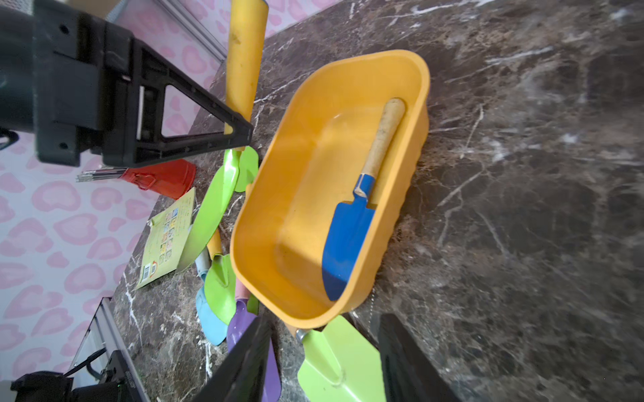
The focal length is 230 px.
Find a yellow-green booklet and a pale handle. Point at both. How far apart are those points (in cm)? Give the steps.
Yellow-green booklet: at (168, 223), depth ≈ 50.7 cm
Pale handle: at (394, 108), depth ≈ 24.1 cm
Offset in the image plane ≈ 44.2 cm
Depth offset = 50.7 − 24.1 = 26.6 cm
Total distance = √(offset in the image plane² + depth offset²) = √(44.2² + 26.6²) = 51.6 cm
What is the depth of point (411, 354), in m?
0.070
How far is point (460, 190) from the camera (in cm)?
20.1
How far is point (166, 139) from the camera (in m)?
0.143
